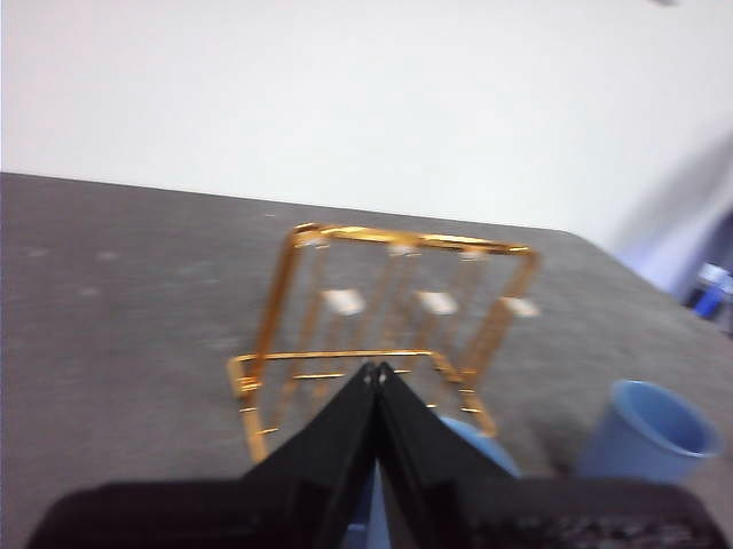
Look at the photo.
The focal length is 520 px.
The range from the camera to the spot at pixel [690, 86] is 102.8 centimeters.
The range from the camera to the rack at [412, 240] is 38.5 centimeters.
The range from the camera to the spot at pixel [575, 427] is 55.6 centimeters.
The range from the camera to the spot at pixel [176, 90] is 68.4 centimeters.
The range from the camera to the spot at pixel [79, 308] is 47.8 centimeters.
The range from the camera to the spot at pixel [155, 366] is 44.4 centimeters.
